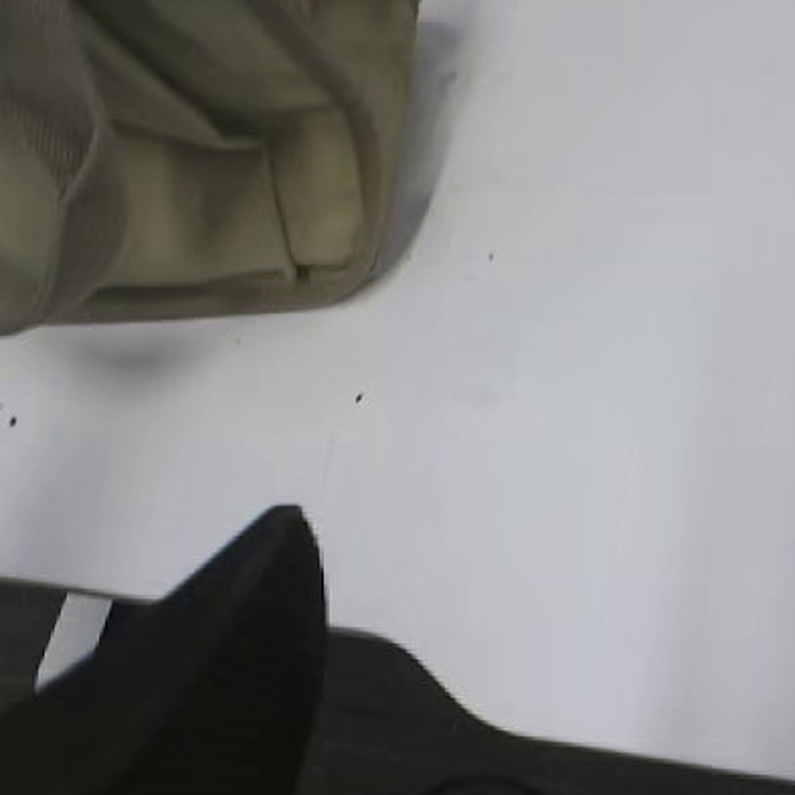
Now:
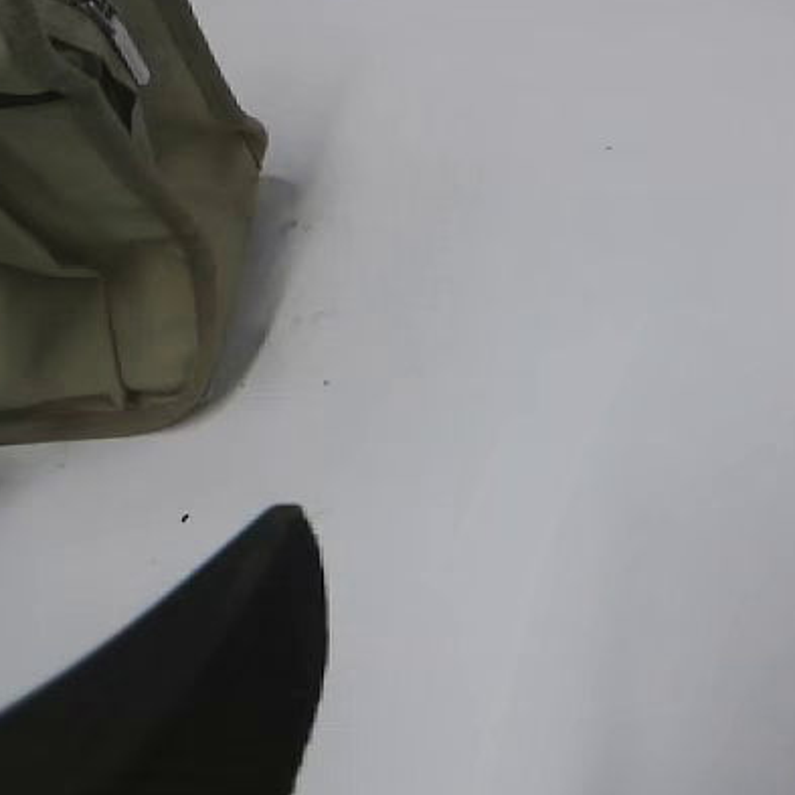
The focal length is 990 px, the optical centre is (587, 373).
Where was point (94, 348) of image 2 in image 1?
[262, 223]
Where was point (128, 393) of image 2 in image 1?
[298, 268]
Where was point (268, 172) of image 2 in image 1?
[425, 17]
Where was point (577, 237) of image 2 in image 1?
[764, 86]
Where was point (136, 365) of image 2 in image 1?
[304, 239]
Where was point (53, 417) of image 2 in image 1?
[227, 291]
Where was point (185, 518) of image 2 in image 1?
[358, 398]
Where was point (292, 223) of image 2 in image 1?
[452, 76]
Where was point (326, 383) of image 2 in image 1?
[494, 256]
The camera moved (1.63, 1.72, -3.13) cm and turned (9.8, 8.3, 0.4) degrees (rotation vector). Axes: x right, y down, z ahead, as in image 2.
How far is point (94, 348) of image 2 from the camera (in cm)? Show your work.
Same point in image 1: (262, 223)
Lens distortion: small
Without the rotation = (262, 223) rotated by (-9.8, -8.3, -0.4) degrees = (98, 393)
Shift in y = 393 - 348 = 45 px
Pixels from centre = 393 - 373 = 20 px
Depth = (focal length · move down - pixels from centre · move ahead) / shift = (990 · 1.72 - 20 · (-3.13)) / 45 = (1702.8 - (-62.6)) / 45 = 1765.4 / 45 = 39.2 cm
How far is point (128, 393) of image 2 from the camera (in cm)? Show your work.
Same point in image 1: (298, 268)
Lens distortion: small
Without the rotation = (298, 268) rotated by (-9.8, -8.3, -0.4) degrees = (135, 440)
Shift in y = 440 - 393 = 47 px
Pixels from centre = 440 - 373 = 67 px
Depth = (focal length · move down - pixels from centre · move ahead) / shift = (990 · 1.72 - 67 · (-3.13)) / 47 = (1702.8 - (-209.71)) / 47 = 1912.51 / 47 = 40.7 cm
